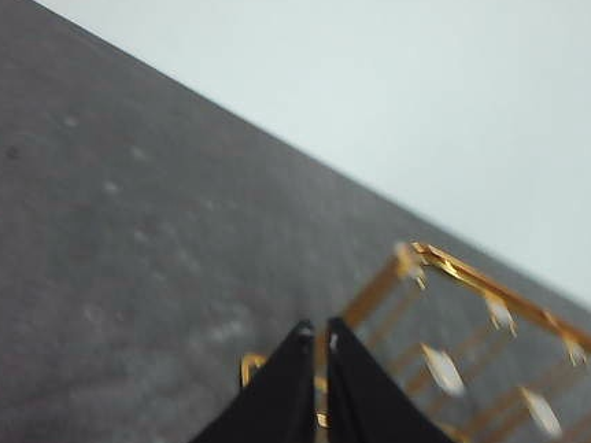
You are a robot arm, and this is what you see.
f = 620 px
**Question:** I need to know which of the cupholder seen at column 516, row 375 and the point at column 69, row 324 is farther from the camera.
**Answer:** the cupholder seen at column 516, row 375

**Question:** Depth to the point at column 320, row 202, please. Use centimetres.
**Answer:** 77.5cm

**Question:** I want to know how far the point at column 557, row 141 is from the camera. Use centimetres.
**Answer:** 88.7cm

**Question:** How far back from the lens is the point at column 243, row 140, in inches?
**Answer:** 30.7in

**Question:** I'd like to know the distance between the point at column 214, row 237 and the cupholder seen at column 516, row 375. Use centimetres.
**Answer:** 40.1cm

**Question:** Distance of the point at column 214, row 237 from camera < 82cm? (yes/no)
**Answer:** yes

